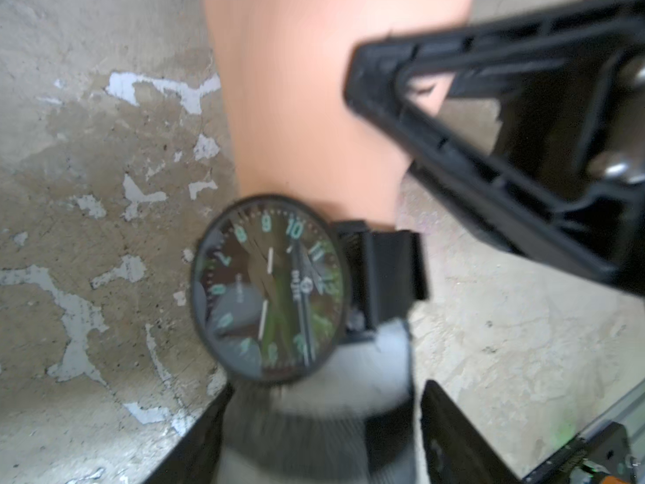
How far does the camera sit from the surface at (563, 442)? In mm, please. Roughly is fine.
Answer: Around 295 millimetres.
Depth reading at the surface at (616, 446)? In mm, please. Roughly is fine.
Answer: Approximately 309 millimetres.
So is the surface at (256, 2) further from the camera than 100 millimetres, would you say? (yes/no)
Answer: no
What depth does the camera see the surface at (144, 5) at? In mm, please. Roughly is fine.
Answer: It's 171 millimetres away.
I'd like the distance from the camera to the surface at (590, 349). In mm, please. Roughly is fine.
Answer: It's about 329 millimetres away.
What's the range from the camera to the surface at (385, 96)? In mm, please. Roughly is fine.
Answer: Somewhere near 77 millimetres.
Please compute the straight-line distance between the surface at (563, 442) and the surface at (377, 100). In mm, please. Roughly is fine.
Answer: 390 millimetres or so.
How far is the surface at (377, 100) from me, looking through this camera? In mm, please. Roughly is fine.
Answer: Around 77 millimetres.
